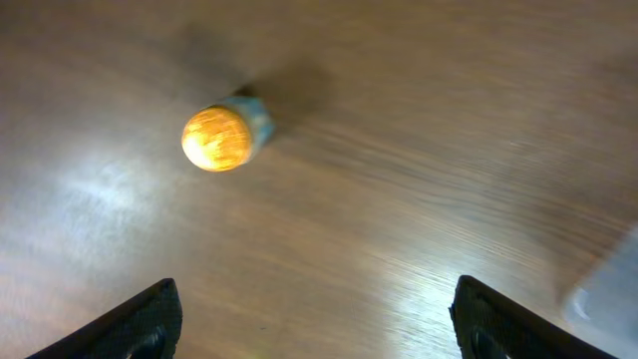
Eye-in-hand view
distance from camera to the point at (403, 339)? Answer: I'd say 29.7 cm.
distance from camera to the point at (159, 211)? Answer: I'd say 27.5 cm.
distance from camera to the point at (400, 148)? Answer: I'd say 23.2 cm.
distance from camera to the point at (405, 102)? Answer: I'd say 22.0 cm.
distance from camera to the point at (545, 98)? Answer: I'd say 20.9 cm.
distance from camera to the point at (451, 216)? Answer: I'd say 24.7 cm.
